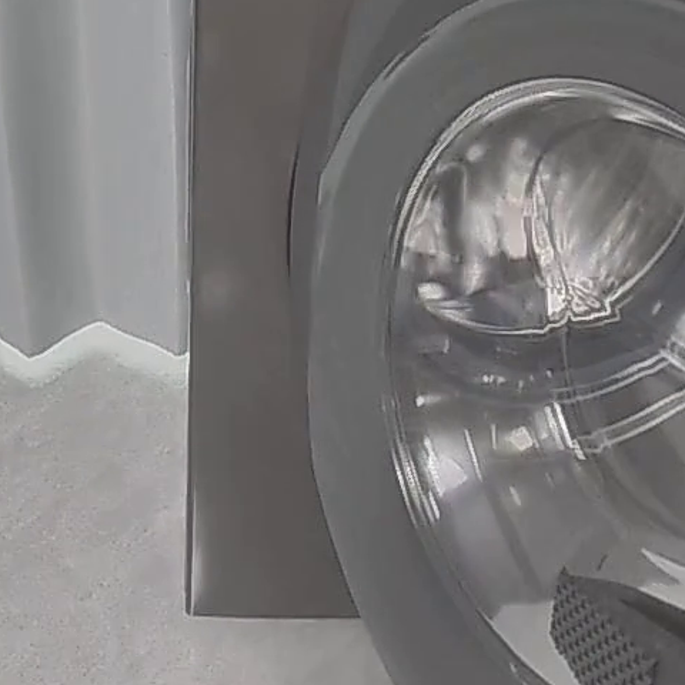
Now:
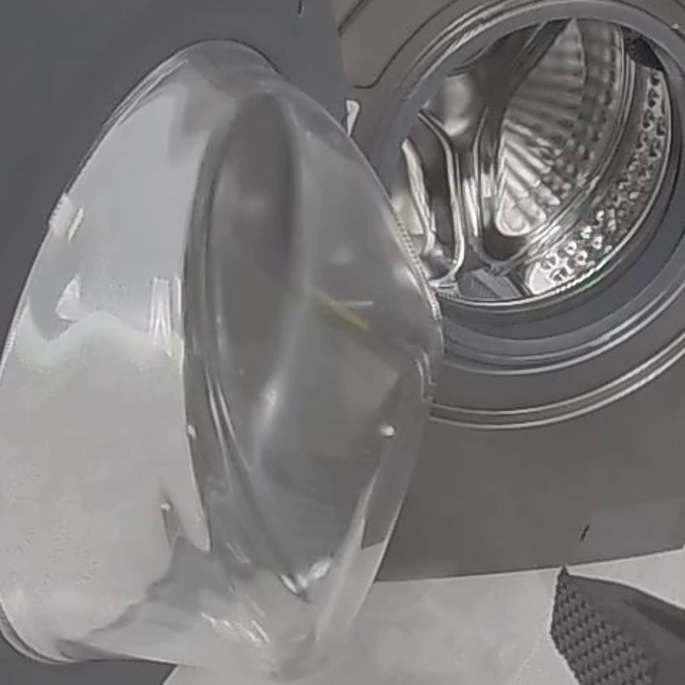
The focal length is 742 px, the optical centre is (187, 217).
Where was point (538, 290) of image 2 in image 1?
[559, 315]
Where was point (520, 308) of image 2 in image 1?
[539, 336]
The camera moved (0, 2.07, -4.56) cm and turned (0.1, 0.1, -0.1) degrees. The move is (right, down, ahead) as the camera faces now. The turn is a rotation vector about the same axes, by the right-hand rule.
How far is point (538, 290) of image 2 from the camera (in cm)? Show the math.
Match in image 1: (559, 315)
Lens distortion: too large to triangulate
Estimated depth: about 68.9 cm
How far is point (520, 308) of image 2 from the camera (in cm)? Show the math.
Match in image 1: (539, 336)
Lens distortion: too large to triangulate
Estimated depth: about 67.3 cm
